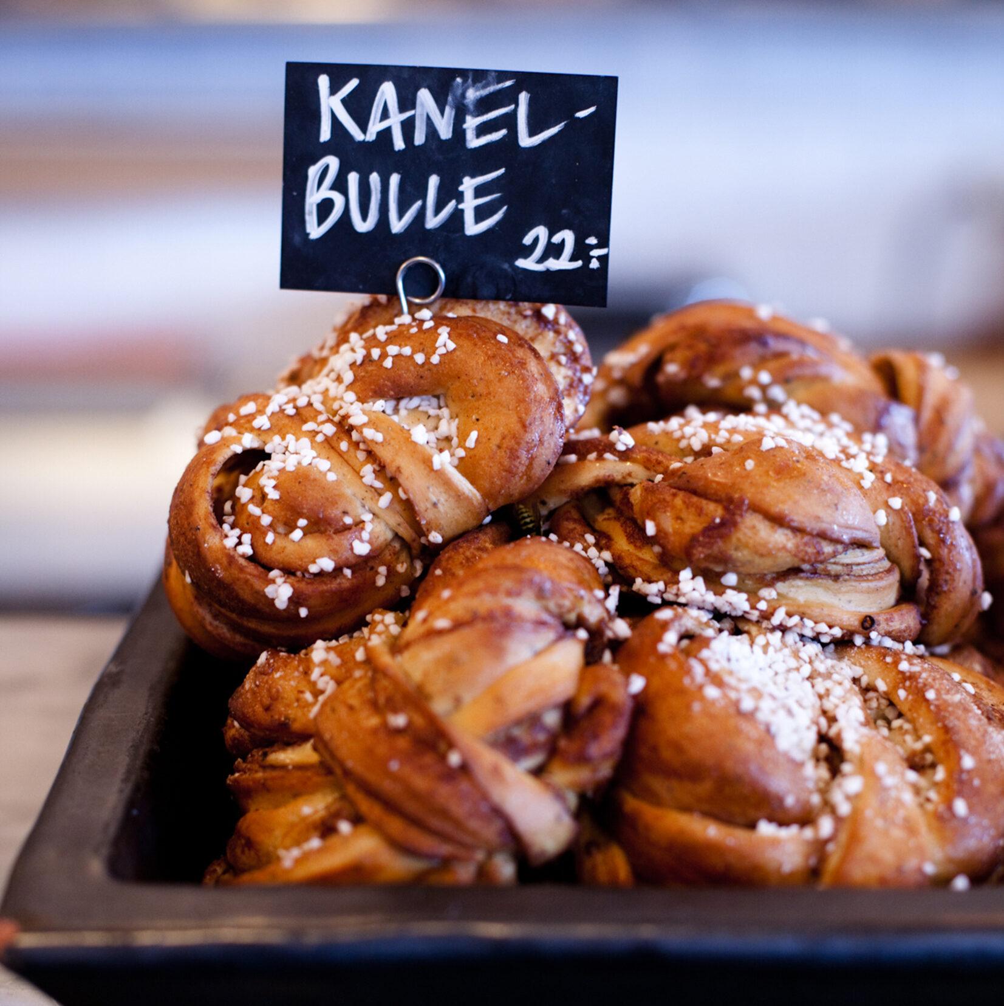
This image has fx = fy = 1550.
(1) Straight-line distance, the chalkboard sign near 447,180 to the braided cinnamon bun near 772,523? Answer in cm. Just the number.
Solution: 11.1
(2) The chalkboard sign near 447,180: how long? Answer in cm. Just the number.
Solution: 7.7
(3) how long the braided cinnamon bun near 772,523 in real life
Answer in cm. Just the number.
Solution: 9.9
